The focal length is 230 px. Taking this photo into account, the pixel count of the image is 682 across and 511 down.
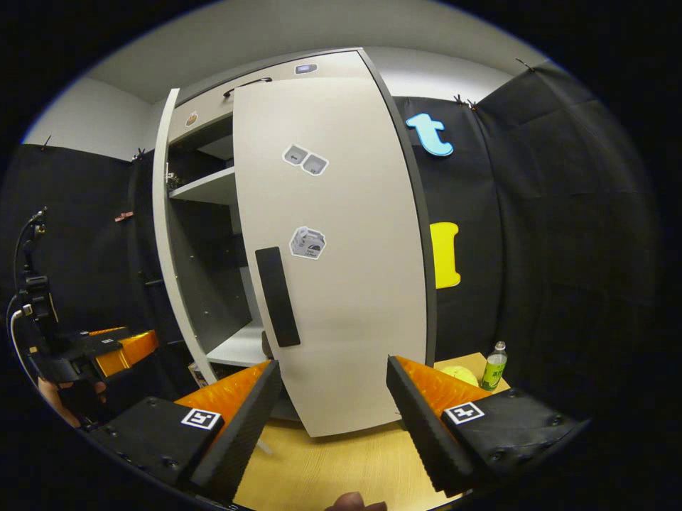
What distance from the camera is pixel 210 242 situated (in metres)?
0.554

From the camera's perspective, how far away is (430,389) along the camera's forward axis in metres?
0.089

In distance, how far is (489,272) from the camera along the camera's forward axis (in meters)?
0.942

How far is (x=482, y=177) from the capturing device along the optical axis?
904mm

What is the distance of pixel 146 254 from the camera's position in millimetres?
1158

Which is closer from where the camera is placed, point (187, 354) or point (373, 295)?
point (373, 295)

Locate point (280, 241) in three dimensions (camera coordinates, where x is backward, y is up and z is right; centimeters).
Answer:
(-31.2, 2.2, -8.5)

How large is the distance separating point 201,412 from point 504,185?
124.7 centimetres

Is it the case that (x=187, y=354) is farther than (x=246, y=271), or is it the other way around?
(x=187, y=354)

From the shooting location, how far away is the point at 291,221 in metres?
0.312

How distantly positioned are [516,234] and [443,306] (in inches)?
20.74

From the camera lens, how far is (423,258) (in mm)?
337

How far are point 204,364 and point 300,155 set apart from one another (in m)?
0.519

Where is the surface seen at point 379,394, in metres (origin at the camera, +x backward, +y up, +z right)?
(-0.353, -0.299, 0.077)

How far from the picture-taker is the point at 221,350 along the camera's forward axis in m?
0.460

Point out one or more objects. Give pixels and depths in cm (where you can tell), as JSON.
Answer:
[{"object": "bottle", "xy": [495, 365], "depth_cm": 48.2}, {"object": "desk", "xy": [325, 468]}, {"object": "white shoe cabinet", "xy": [212, 189], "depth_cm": 44.8}]

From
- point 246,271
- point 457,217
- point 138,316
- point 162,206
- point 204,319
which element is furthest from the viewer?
point 138,316

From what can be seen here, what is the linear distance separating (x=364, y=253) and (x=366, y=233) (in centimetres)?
3.3
